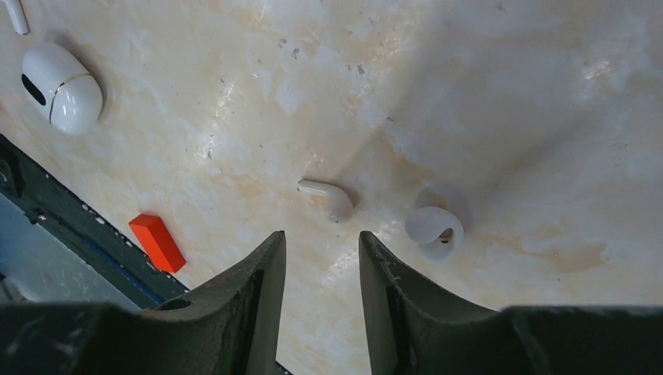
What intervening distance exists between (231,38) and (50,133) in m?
0.218

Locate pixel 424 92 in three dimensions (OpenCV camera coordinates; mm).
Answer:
(33, -35, 122)

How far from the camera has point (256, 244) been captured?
0.225 m

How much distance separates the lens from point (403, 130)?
0.134 metres

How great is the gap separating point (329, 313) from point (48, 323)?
216 mm

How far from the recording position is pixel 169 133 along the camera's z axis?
201 millimetres

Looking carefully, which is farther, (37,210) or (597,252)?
(37,210)

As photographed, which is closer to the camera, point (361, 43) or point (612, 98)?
point (612, 98)

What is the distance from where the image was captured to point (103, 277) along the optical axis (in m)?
0.395

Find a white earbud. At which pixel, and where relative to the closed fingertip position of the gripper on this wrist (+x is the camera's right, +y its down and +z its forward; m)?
(327,196), offset (0.002, -0.017, 0.019)

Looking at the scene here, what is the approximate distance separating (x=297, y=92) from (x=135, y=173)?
0.530ft

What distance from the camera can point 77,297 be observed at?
0.492 metres

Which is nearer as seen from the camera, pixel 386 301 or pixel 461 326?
pixel 461 326

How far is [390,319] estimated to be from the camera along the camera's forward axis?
0.074 meters

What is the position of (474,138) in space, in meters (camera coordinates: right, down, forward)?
(0.052, -0.019, 0.124)

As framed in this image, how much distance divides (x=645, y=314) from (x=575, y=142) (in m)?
0.095

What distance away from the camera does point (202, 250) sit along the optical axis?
0.860 feet

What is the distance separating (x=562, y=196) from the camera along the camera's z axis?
4.78 inches
